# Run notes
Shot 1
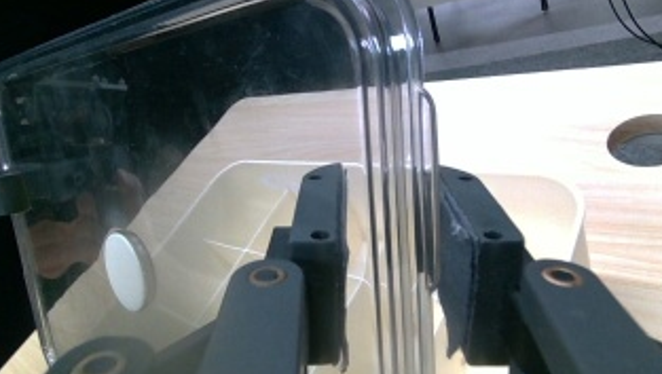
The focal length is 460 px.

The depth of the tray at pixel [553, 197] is 22.8 cm.
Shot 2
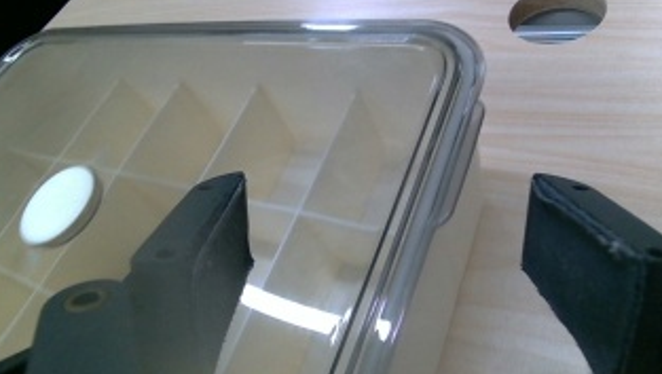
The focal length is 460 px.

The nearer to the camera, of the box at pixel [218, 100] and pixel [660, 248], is pixel [660, 248].
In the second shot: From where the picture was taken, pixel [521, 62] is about 23.7 cm away.
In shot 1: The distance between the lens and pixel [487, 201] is 8.7 cm.
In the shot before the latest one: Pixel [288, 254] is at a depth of 7.8 cm.
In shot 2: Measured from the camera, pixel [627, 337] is 6.9 cm away.
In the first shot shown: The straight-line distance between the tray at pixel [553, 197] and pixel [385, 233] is 16.8 cm.
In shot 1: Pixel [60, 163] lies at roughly 27.7 cm from the camera.
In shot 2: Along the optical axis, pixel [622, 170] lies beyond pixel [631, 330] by 11.9 cm.
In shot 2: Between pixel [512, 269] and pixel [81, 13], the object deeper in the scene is pixel [81, 13].
